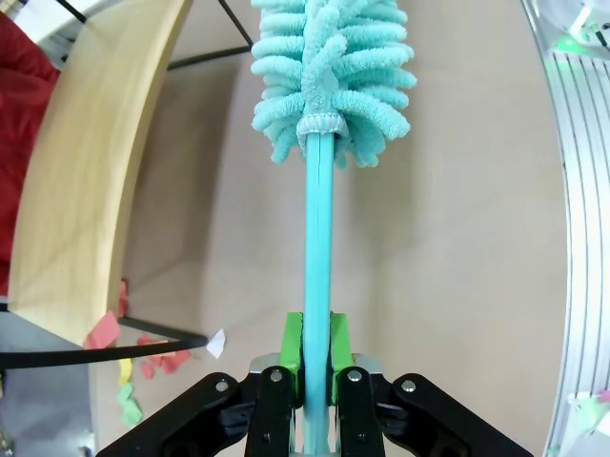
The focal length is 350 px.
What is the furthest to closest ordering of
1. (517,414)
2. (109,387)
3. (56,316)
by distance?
1. (109,387)
2. (517,414)
3. (56,316)

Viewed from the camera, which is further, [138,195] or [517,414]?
[138,195]

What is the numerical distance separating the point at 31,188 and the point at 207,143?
9.23 inches

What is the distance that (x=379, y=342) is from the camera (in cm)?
33.3

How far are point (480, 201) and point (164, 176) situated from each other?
399 mm

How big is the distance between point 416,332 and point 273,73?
28.8cm

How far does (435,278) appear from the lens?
1.084 feet

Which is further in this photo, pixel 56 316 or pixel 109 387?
pixel 109 387

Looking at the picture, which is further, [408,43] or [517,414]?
[408,43]

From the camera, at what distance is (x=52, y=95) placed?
32.6 cm

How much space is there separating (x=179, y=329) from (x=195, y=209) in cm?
15.2

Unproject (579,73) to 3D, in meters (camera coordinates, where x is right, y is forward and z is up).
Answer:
(0.495, 0.441, 0.294)

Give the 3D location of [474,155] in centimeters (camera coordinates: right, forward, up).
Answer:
(17.9, 34.0, 8.6)

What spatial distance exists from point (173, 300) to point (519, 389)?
41.1 centimetres

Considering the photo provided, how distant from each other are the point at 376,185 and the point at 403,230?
58 millimetres

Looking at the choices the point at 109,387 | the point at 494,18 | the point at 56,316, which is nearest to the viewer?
the point at 56,316

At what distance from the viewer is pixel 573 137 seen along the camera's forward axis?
0.434m

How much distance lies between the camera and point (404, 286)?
337 mm

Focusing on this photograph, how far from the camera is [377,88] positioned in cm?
11.8

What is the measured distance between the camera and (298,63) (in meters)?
0.112

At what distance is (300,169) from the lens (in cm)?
39.0

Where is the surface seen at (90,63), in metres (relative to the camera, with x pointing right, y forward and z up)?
(-0.257, 0.313, 0.201)

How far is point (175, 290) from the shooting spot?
16.05 inches
